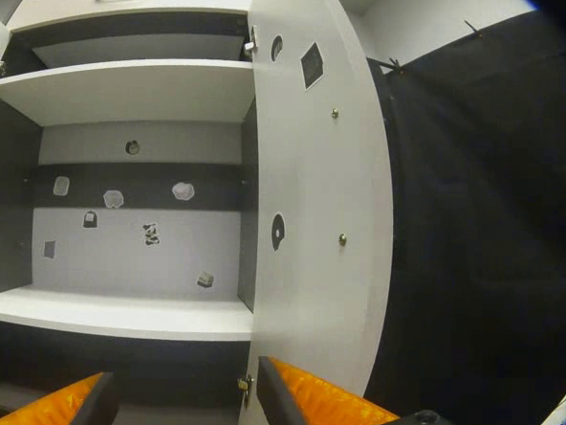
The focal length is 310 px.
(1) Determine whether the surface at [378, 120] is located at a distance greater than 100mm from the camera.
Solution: yes
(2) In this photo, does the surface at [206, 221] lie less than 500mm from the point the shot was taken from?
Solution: no
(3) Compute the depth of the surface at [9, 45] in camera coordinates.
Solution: approximately 324mm
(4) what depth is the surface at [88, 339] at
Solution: approximately 579mm
